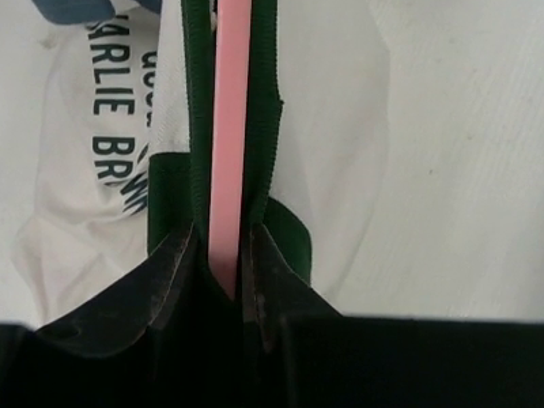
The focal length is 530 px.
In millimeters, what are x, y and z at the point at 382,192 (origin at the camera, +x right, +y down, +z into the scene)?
(79, -9, 389)

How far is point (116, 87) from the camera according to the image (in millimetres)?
370

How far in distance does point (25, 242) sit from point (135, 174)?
0.118 m

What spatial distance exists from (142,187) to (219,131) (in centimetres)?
26.4

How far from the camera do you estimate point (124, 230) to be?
14.89 inches

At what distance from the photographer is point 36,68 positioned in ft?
1.374

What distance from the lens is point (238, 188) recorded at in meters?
0.124

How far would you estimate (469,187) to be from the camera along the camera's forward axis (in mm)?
383

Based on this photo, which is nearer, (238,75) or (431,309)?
(238,75)

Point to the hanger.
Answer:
[233,110]

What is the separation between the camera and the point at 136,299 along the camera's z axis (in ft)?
0.295

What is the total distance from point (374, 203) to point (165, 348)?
322 millimetres

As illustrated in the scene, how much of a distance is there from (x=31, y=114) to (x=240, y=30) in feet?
1.160

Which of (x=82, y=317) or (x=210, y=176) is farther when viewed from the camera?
(x=210, y=176)

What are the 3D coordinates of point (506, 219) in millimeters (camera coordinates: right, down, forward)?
(163, 10, 380)

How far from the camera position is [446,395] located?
33 millimetres

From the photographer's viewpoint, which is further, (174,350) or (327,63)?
(327,63)

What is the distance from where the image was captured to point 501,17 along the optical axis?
0.381 m
